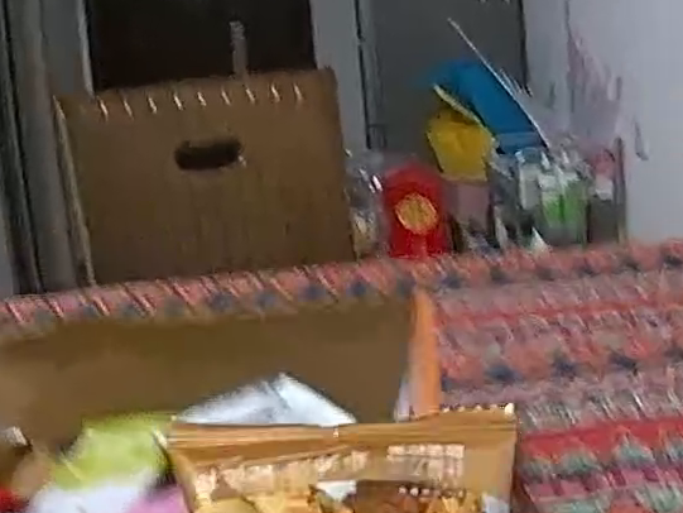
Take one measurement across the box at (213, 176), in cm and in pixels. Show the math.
Physical span ≈ 37.7 cm
Edge pixels: (71, 192), (342, 162)
Span in pixels = sqrt((342 - 71)^2 + (192 - 162)^2) = 273 px
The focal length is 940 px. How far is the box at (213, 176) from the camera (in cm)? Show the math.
Depth = focal length * physical span / span in pixels = 940 * 37.7 / 273 = 129.8 cm
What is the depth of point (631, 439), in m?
0.423
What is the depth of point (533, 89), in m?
2.930
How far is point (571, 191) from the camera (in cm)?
200.2
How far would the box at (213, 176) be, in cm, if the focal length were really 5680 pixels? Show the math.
Depth = focal length * physical span / span in pixels = 5680 * 37.7 / 273 = 784.4 cm
